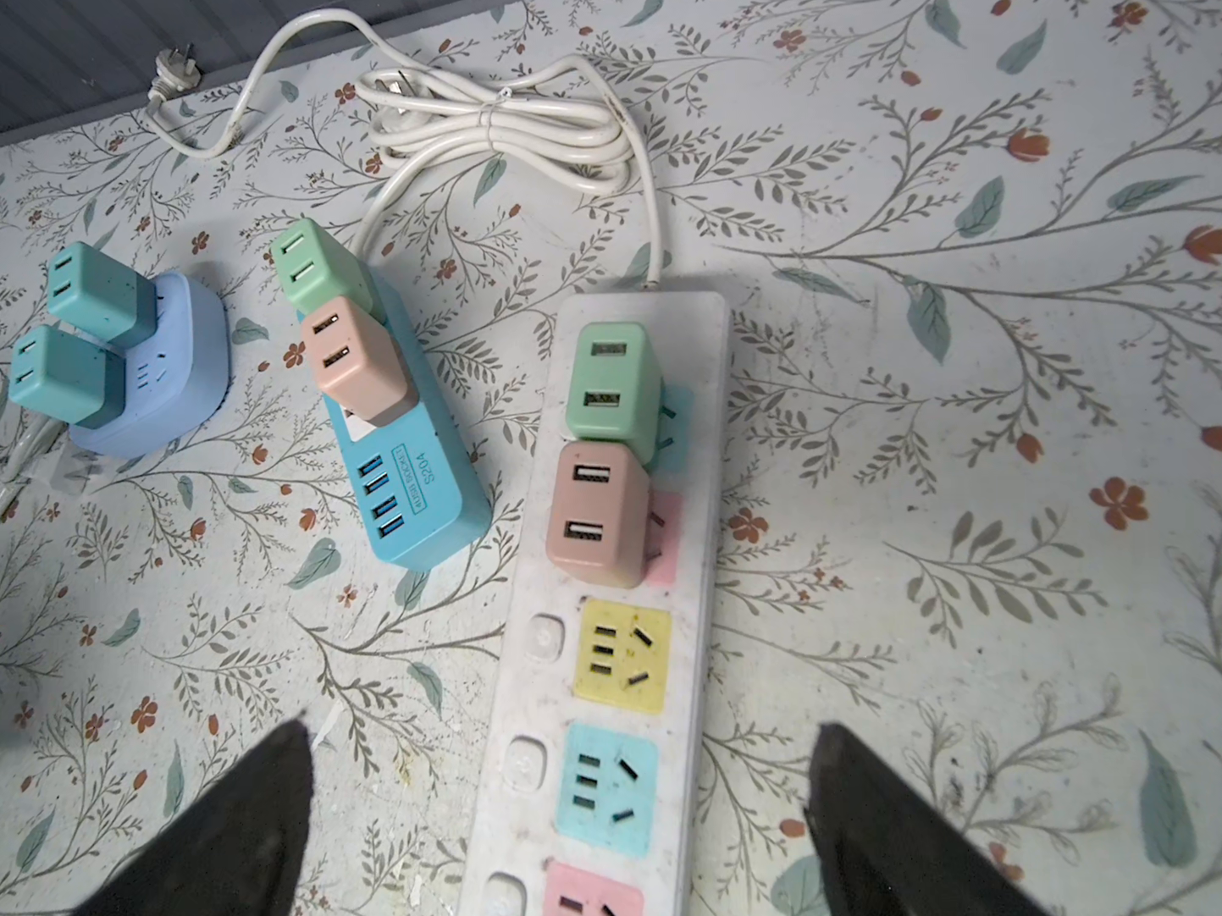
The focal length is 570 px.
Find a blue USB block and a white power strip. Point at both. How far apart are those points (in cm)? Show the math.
Blue USB block: at (102, 299), depth ≈ 32.1 cm
White power strip: at (566, 891), depth ≈ 19.5 cm
Gap across the image ≈ 33.9 cm
Depth gap = 32.1 − 19.5 = 12.6 cm
Distance = √(gap across the image² + depth gap²) = √(33.9² + 12.6²) = 36.2 cm
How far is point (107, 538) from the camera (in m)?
0.353
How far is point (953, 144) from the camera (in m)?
0.263
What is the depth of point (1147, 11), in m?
0.254
